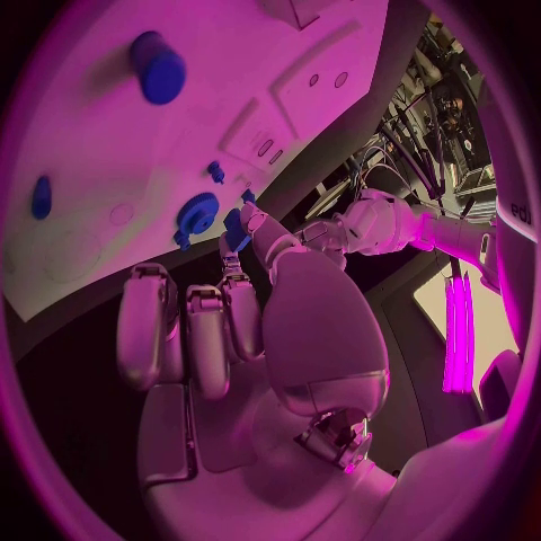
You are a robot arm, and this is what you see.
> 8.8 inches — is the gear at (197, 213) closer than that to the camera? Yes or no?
yes
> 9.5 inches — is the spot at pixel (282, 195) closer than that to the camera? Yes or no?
no
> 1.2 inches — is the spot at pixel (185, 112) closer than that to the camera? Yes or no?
no
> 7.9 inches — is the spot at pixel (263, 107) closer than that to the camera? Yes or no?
yes
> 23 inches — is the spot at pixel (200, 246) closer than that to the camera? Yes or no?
yes
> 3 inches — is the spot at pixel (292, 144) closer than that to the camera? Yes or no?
no
